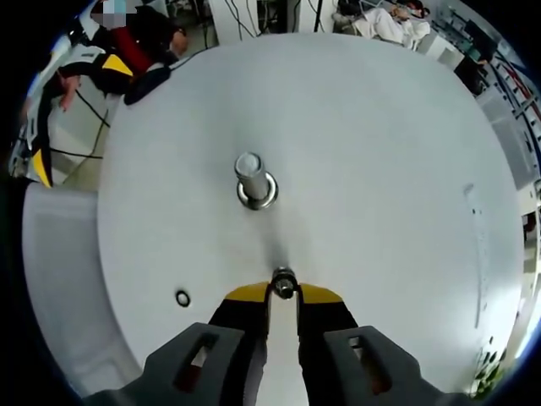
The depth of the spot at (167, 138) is 19.4 centimeters.
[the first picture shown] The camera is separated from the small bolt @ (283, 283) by 12.3 centimeters.
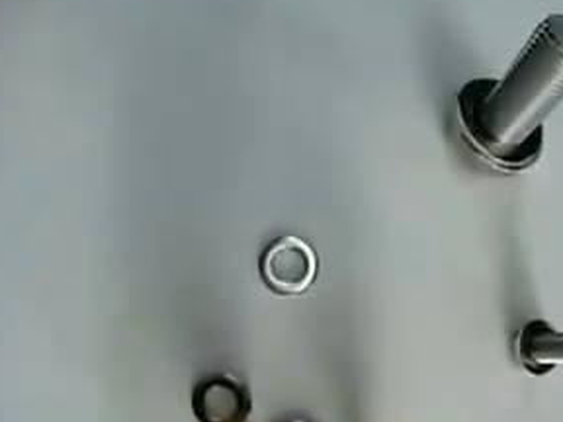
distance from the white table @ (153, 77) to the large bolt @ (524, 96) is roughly 13.9 centimeters
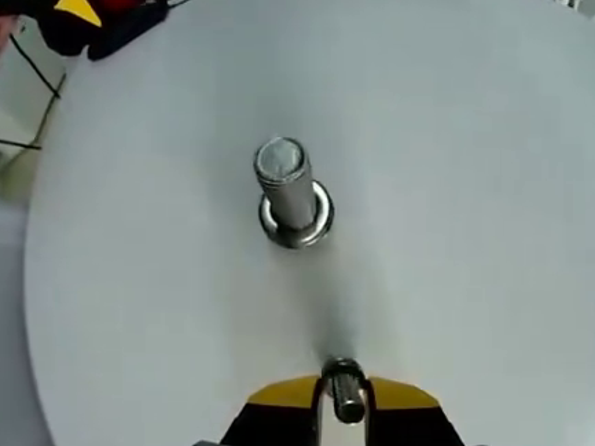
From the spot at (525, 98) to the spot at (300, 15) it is 21.3 centimeters.
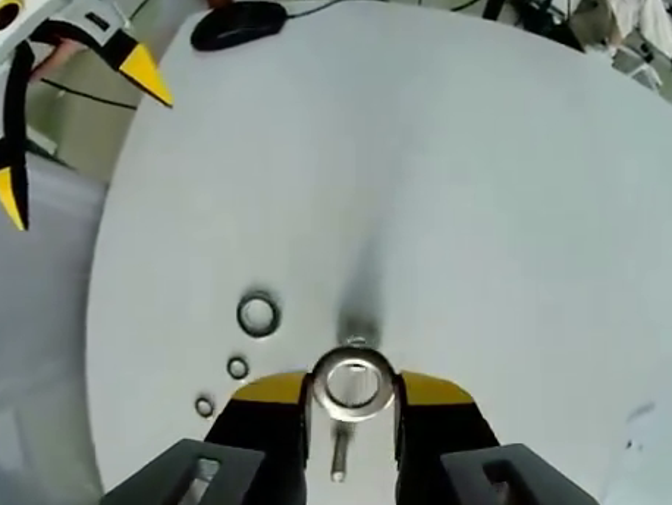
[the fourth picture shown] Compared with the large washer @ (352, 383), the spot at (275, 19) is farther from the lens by 4.4 centimeters.
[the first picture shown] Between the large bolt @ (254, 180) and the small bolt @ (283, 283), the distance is 7.6 centimeters.
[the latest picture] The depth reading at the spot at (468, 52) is 25.2 centimeters.
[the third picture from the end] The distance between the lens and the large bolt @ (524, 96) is 10.7 centimeters.
